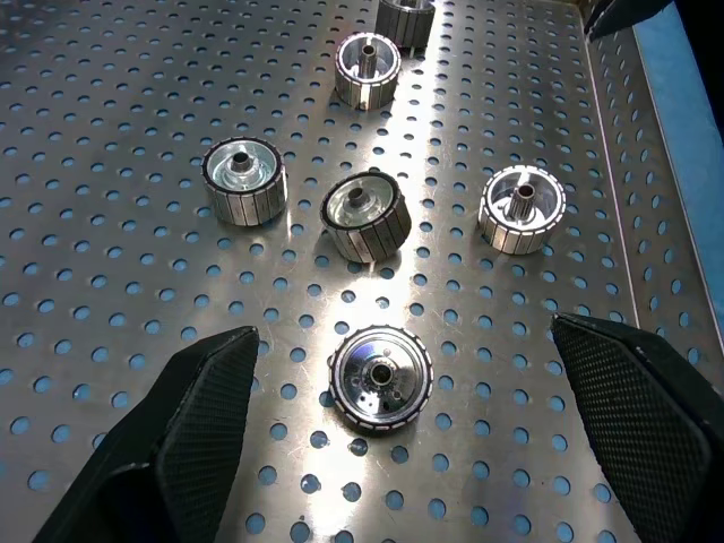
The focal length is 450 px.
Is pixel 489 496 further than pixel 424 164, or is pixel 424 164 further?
pixel 424 164

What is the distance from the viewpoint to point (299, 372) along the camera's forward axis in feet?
0.599

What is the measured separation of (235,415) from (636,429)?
0.241 feet

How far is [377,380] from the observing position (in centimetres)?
16.2

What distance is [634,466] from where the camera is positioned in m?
0.075

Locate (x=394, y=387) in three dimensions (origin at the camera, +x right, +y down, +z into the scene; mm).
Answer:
(11, 40, 161)

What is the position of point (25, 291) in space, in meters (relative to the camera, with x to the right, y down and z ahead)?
(-0.148, 0.006, 0.192)

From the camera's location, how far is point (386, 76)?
0.800 feet

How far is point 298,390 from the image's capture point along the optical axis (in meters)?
0.179

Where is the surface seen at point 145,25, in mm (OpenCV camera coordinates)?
(-143, -166, 287)

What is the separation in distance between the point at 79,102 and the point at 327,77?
14.2cm

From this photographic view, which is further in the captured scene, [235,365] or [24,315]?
[24,315]

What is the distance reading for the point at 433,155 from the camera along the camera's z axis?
0.247 metres

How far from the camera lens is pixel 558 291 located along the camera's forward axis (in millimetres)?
210

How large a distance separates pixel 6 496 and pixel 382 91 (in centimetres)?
24.6

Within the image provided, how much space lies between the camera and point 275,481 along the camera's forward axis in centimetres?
16.3

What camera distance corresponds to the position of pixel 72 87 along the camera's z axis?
0.253 m

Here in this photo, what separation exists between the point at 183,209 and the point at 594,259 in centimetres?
20.4

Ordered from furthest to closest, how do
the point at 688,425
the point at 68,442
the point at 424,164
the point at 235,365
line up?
the point at 424,164 → the point at 68,442 → the point at 235,365 → the point at 688,425

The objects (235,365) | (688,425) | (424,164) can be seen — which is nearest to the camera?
(688,425)

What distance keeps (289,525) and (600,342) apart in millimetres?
125

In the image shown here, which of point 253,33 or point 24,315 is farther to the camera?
point 253,33

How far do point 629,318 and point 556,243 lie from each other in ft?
0.158
